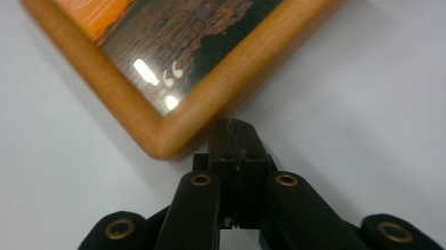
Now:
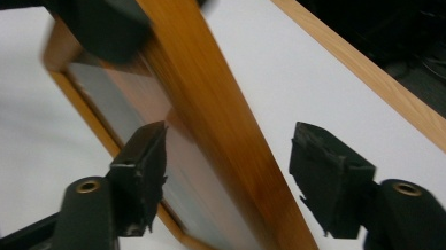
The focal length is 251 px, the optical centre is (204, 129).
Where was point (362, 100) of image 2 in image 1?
out of view
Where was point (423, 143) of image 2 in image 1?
out of view
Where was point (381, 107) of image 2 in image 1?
out of view
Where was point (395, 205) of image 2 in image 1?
on the gripper
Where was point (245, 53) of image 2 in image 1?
out of view
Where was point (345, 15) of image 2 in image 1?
out of view
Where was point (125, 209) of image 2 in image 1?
on the gripper
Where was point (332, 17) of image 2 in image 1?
out of view
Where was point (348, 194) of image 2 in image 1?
on the gripper
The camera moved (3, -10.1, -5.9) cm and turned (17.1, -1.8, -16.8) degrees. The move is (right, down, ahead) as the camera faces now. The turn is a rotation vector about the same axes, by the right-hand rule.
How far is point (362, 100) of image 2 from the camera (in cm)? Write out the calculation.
Match in image 1: out of view, so can't triangulate
Depth by eye ≈ 33.8 cm
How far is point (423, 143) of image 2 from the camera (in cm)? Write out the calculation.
Match in image 1: out of view, so can't triangulate
Depth by eye ≈ 29.9 cm
